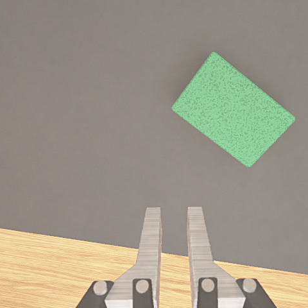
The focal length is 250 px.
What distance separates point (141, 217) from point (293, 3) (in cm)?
24.4

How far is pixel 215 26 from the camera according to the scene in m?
0.205

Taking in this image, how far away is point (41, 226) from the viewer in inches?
12.27

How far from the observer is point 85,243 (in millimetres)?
1527

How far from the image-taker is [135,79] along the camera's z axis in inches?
9.13

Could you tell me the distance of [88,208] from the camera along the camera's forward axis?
0.290m

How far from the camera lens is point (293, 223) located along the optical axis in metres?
0.250

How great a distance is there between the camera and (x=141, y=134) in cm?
24.9

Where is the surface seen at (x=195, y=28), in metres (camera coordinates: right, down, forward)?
(0.036, -0.105, 0.208)

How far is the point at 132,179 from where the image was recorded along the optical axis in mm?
268

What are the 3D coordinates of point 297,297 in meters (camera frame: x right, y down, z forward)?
(0.833, 0.834, 1.387)

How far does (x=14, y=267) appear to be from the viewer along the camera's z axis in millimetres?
1698

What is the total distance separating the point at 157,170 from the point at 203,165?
48 mm

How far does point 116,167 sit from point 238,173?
0.410 ft

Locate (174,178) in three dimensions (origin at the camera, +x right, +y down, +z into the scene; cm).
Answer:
(2.1, 2.5, 25.8)

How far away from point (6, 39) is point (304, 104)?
276 mm
